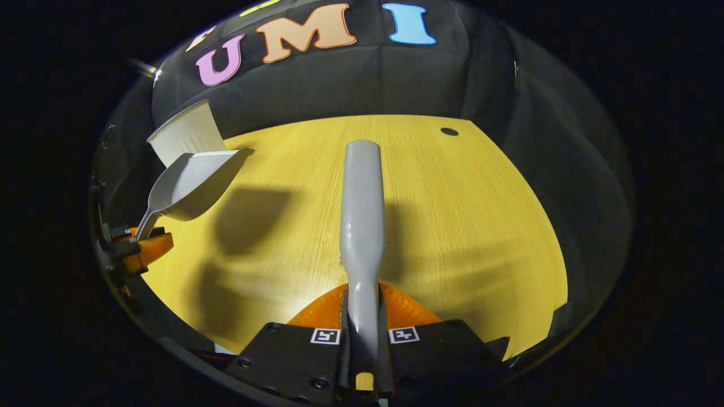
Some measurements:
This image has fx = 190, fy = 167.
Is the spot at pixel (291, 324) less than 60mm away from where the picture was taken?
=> no
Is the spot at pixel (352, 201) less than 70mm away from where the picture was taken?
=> no
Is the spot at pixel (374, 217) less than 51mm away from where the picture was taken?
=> no
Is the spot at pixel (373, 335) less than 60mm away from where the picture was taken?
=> no
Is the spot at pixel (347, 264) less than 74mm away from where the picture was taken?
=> no
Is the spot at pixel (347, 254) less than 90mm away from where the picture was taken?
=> no
